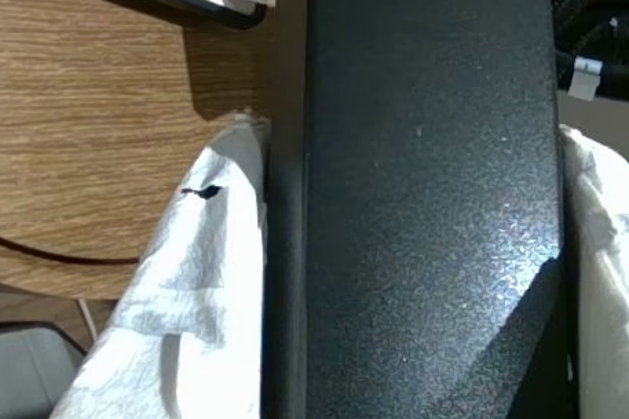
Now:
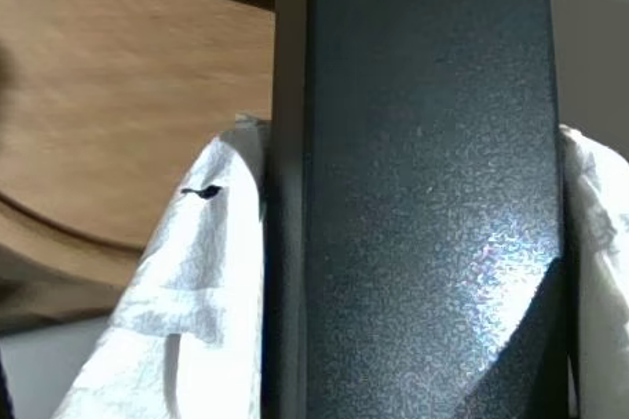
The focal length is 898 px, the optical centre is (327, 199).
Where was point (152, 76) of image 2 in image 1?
[77, 89]
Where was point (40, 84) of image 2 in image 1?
out of view
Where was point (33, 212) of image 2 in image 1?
out of view
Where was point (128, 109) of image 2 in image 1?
[52, 120]
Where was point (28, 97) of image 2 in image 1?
out of view
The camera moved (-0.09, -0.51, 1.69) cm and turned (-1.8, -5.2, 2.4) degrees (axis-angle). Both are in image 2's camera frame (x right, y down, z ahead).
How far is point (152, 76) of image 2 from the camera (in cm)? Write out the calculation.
In image 1: (77, 89)
Lens distortion: small
Corrected for the turn = (77, 89) rotated by (1.8, 5.2, -2.4) degrees = (157, 72)
Shift in x = 157 - 152 = 5 px, too small to triangulate
Depth: about 43.0 cm
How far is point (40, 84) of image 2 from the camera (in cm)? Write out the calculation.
In image 1: out of view, so can't triangulate
Depth: about 39.1 cm
